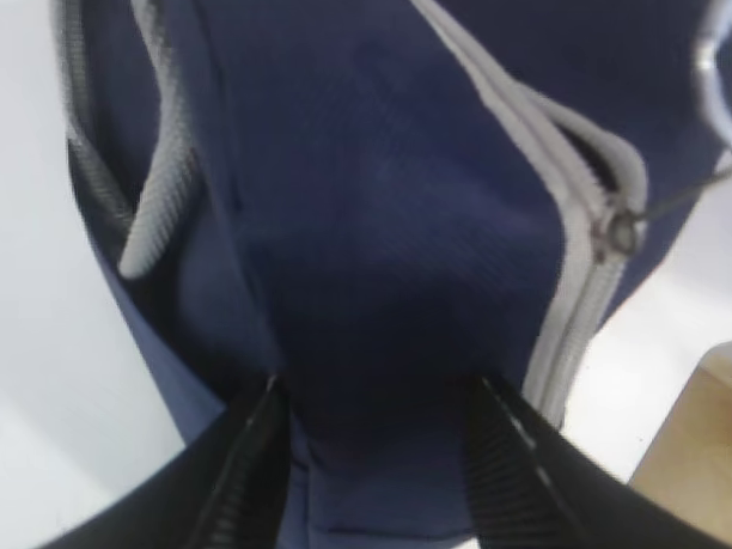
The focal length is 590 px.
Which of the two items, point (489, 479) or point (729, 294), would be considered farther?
point (729, 294)

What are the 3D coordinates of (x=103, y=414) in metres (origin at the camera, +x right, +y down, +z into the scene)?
(-0.128, 0.068, 0.291)

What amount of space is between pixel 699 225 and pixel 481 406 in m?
0.408

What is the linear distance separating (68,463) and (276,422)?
22.5 cm

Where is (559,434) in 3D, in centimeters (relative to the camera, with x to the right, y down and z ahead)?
(3.0, 2.5, 9.2)

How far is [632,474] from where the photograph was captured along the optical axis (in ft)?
1.131

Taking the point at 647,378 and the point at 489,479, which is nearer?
the point at 489,479

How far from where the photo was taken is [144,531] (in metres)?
0.066

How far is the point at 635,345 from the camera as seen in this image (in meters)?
0.381

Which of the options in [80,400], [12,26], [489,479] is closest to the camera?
[489,479]

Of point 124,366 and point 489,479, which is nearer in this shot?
point 489,479

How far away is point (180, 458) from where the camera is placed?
8.4 cm

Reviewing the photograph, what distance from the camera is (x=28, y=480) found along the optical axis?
273 millimetres

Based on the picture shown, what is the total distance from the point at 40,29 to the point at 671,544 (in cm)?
43.2

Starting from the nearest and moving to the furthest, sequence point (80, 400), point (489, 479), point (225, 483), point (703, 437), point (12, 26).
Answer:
point (225, 483)
point (489, 479)
point (80, 400)
point (12, 26)
point (703, 437)

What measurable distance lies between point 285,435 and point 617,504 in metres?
0.058

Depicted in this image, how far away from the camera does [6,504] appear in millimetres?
267

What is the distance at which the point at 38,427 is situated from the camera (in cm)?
28.3

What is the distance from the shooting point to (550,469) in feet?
0.270

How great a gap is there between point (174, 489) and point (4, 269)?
28.5cm

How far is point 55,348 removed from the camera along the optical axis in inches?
11.75

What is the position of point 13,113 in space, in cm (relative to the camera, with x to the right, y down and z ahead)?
(-20.6, -9.4, 34.5)

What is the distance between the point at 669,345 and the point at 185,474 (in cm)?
38.0
